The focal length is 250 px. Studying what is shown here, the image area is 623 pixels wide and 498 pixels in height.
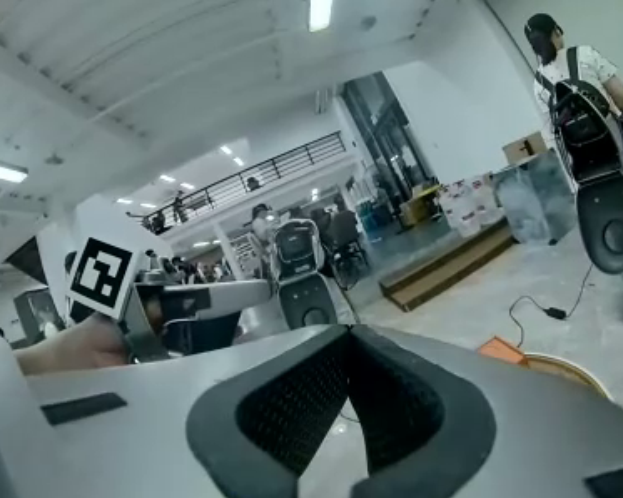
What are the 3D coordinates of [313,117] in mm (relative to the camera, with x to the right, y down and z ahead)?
(-17, -3833, 6746)

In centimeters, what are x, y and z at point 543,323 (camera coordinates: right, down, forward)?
(131.8, 50.1, 111.8)

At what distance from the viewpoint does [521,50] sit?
4.910ft

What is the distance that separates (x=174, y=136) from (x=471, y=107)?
3750 mm

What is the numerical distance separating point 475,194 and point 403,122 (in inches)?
117.37

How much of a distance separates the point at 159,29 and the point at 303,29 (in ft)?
4.194

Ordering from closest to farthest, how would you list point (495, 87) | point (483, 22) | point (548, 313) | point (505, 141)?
point (548, 313) < point (483, 22) < point (495, 87) < point (505, 141)

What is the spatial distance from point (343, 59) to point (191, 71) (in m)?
1.858

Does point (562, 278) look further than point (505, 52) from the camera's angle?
No

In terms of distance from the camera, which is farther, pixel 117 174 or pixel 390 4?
pixel 117 174

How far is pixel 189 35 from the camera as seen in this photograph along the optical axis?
5.020 ft

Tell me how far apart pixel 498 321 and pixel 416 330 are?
0.653 meters

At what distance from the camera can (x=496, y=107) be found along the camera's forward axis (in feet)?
6.795

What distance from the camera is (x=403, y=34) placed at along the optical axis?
2.446 metres

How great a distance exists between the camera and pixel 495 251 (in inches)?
88.12

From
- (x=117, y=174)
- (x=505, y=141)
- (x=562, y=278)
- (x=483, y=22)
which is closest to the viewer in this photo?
(x=562, y=278)

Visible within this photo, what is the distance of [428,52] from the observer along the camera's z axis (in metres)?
2.554

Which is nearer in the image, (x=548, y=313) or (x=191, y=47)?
(x=548, y=313)

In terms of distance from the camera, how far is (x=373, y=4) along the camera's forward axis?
177.2 centimetres

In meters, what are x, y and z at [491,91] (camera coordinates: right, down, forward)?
(2.001, -1.703, 2.007)

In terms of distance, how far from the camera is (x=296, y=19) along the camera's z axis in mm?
1711

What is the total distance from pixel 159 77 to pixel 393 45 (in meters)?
2.920

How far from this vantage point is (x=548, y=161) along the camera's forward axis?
162.9cm
